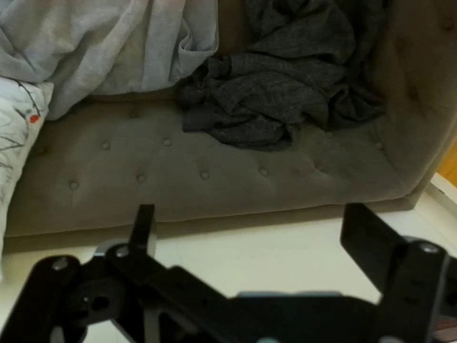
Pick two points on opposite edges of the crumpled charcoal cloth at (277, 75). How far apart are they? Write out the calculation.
Actual size ≈ 51.0 cm
Endpoints: (190, 75), (365, 75)
Apparent size = 365 − 190 = 175 px
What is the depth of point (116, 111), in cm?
98.2
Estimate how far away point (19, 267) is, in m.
0.844
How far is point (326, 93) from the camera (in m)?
0.937
